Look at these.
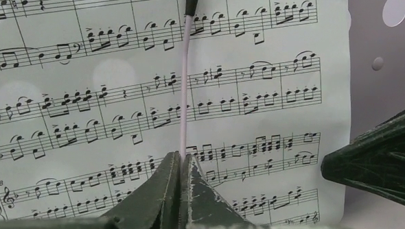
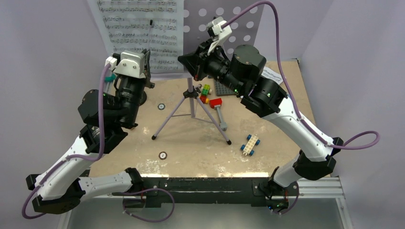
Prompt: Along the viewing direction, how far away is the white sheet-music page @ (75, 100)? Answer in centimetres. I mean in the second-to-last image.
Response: 13.5 centimeters.

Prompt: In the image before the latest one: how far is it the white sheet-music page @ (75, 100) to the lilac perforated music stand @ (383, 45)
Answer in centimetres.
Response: 17.8 centimeters.

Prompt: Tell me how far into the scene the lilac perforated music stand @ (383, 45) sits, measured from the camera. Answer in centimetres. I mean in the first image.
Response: 17.9 centimeters.

